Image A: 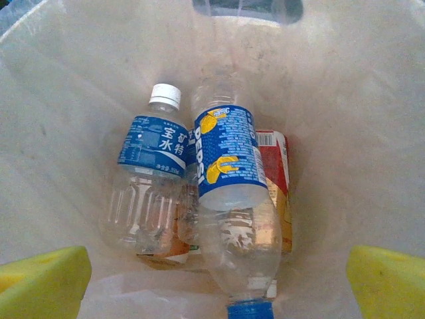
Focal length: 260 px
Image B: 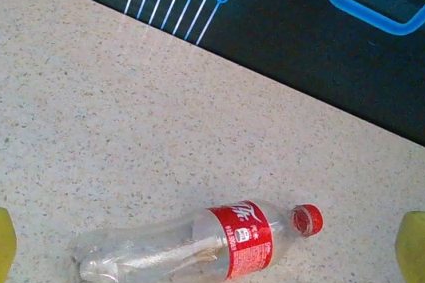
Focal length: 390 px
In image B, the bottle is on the left.
